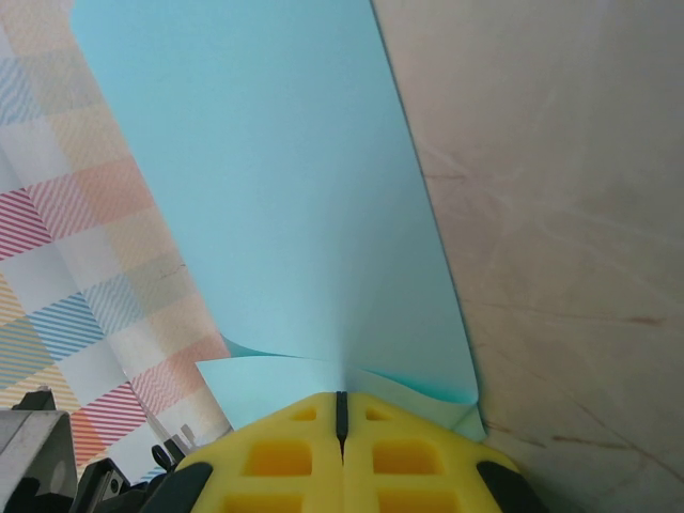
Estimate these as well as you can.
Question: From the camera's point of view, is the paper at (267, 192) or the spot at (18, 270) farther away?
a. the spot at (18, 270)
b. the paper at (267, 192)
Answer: a. the spot at (18, 270)

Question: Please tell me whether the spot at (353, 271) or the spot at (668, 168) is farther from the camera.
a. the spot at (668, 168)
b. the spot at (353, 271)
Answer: b. the spot at (353, 271)

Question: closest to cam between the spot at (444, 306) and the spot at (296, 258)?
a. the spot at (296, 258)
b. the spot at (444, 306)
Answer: b. the spot at (444, 306)

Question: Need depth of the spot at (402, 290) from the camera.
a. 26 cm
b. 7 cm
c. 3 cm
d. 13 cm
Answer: b. 7 cm

